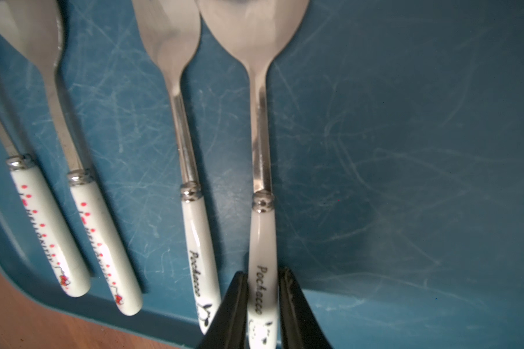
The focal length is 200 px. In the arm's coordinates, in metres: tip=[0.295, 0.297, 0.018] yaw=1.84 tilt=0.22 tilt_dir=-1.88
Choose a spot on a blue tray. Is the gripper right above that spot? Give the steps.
Blue tray: pixel (411, 90)
Where the gripper would land: (268, 283)
Offset right in the image ≈ 0.045 m
Offset up in the image ≈ 0.081 m
Image right, in the arm's axes = (cos(yaw), sin(yaw)) = (cos(1.84), sin(1.84)) = (-0.266, 0.964)
Image up, in the arm's axes = (-sin(yaw), cos(yaw)) = (-0.964, -0.266)
Move = offset right × image right + offset up × image up = 0.045 × (-0.266, 0.964) + 0.081 × (-0.964, -0.266) = (-0.090, 0.022) m
Target = tip + move = (0.295, 0.297) + (-0.090, 0.022) = (0.205, 0.319) m
Length of the move = √((-0.090)² + 0.022²) = 0.093 m
Lined up (within 0.02 m)? 0.093 ≥ 0.02, so no
